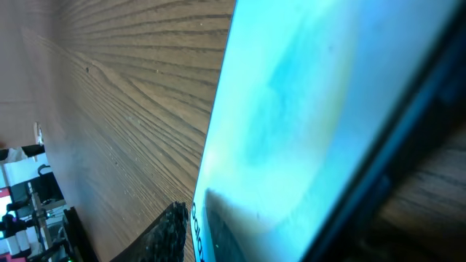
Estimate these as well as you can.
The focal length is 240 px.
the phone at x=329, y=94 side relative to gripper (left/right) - right
